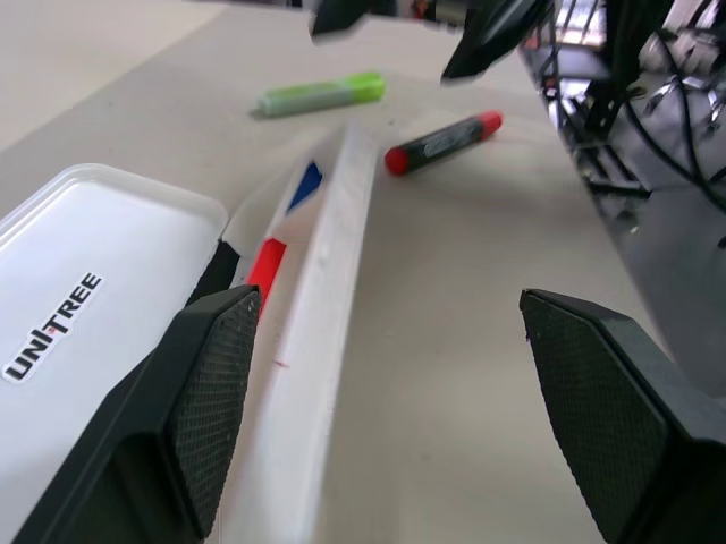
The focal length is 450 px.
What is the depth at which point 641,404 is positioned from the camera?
0.202 feet

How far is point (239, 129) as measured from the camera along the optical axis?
1.119 ft

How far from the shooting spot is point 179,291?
0.666 ft

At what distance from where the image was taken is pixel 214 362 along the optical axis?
71mm

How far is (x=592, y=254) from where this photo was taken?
0.832 feet

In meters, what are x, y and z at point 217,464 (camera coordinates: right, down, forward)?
(-0.023, 0.031, 0.072)

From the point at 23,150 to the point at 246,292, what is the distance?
0.972 feet

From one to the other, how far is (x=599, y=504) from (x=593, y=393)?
0.018 meters

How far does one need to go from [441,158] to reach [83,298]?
0.245 metres

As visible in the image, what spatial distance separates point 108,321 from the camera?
0.617 feet

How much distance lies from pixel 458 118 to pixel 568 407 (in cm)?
34.4

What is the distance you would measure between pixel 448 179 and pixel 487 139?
3.00 inches

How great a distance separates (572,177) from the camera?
0.320 meters

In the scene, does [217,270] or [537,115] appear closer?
[217,270]

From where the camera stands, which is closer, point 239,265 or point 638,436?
point 638,436

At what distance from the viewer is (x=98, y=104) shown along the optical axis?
36.0cm

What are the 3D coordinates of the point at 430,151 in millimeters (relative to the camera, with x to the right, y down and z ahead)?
(49, -85, 308)

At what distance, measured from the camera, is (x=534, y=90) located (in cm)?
44.5

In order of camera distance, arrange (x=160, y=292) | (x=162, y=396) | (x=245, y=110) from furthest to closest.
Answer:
(x=245, y=110) → (x=160, y=292) → (x=162, y=396)

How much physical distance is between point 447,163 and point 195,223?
0.180m

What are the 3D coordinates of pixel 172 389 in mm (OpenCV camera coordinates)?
(-26, 16, 61)

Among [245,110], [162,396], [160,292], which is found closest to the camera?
[162,396]

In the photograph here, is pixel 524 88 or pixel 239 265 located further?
pixel 524 88
